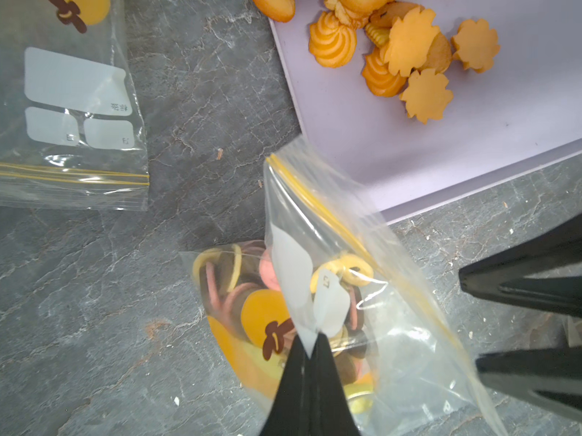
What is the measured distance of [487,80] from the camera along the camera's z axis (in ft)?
0.69

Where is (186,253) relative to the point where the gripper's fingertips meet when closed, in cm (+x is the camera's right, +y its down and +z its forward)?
(-9.0, -2.2, 10.5)

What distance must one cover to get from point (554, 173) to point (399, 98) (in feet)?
0.59

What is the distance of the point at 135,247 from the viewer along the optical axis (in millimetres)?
200

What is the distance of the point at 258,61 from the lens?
201mm

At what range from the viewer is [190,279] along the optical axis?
0.20 meters

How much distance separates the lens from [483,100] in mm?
211

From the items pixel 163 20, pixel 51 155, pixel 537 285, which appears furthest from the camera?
pixel 163 20

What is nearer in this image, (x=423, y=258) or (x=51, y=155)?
(x=51, y=155)

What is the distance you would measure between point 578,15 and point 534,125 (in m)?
0.12

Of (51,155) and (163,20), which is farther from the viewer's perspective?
(163,20)

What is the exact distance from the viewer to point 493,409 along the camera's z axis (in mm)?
219

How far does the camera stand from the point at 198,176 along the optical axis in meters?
0.20

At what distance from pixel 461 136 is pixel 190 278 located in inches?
10.34

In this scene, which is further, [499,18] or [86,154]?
[499,18]

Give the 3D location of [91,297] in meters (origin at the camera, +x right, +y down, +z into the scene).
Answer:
(-0.151, 0.056, 0.199)

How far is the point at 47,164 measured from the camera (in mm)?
177

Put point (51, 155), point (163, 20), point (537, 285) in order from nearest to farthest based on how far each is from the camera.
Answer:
point (537, 285) < point (51, 155) < point (163, 20)

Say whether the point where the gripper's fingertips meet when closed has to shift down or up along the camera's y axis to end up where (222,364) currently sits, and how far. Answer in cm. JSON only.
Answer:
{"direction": "down", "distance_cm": 6.3}

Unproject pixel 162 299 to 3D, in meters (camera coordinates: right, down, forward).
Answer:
(-0.100, 0.060, 0.202)

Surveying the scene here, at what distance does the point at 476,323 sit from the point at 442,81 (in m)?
0.21

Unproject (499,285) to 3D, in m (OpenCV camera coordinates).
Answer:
(0.096, 0.029, 0.106)

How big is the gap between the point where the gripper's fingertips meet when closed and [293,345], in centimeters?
1.2

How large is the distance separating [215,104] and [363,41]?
0.14 metres

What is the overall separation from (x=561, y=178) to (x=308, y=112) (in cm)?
25.8

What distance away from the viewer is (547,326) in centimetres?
22.4

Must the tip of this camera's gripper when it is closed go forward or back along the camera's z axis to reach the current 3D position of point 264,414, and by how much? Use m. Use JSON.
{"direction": "forward", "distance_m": 0.108}
